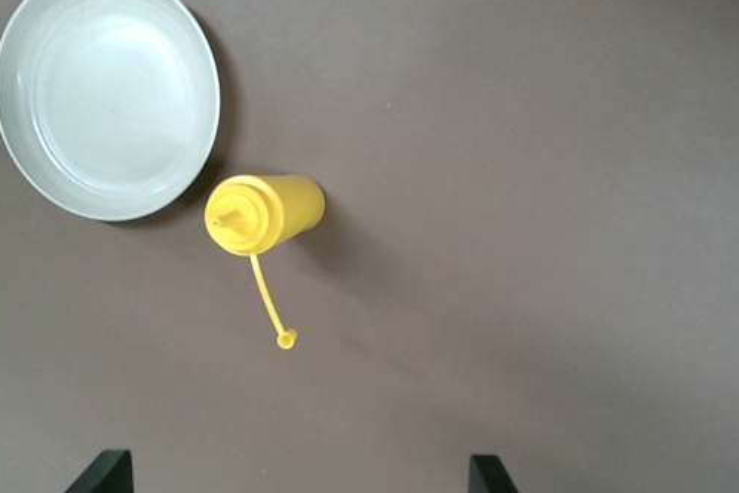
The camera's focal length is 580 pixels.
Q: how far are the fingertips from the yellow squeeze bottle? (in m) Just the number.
0.188

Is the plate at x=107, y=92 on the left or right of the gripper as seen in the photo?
left

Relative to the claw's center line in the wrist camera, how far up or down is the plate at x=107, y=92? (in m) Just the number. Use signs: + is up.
0.160

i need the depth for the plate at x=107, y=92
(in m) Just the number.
0.479

